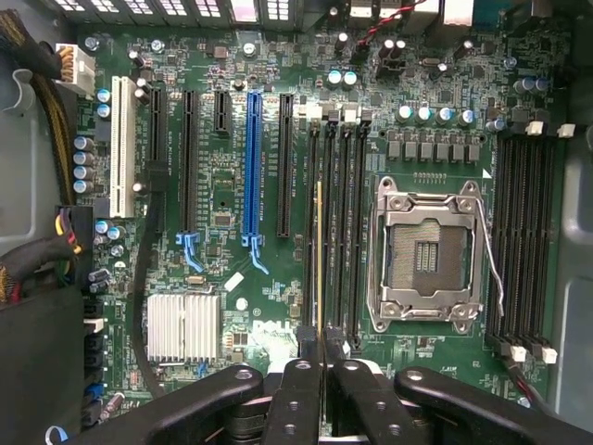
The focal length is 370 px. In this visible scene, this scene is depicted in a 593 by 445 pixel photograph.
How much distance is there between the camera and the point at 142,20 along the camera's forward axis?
8.90 inches

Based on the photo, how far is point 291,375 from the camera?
102 millimetres

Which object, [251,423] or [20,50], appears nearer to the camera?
[251,423]

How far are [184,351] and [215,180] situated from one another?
0.11 m

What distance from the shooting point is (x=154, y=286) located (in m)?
0.24

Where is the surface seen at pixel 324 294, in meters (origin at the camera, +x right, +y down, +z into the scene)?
(0.019, 0.044, 0.239)

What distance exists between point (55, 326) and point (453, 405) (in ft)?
0.64

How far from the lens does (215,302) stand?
0.24 metres

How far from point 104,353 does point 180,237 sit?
0.10 metres

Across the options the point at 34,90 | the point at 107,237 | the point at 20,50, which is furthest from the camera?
the point at 107,237

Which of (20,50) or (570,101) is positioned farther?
(570,101)

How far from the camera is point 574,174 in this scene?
0.779 ft

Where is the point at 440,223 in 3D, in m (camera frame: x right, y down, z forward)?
(0.094, -0.002, 0.236)

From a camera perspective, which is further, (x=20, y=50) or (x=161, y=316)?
(x=161, y=316)

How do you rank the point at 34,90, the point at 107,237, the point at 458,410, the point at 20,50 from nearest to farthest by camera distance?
the point at 458,410, the point at 20,50, the point at 34,90, the point at 107,237

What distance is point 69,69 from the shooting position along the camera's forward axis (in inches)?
8.18

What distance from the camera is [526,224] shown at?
0.24 m

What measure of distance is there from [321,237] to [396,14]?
13.5 cm

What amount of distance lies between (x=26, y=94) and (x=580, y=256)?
336 mm

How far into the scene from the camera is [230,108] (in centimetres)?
23.3

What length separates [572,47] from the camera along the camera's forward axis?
238mm

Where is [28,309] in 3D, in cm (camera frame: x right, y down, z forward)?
(-12.7, 3.9, 17.2)

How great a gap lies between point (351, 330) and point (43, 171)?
0.21 meters
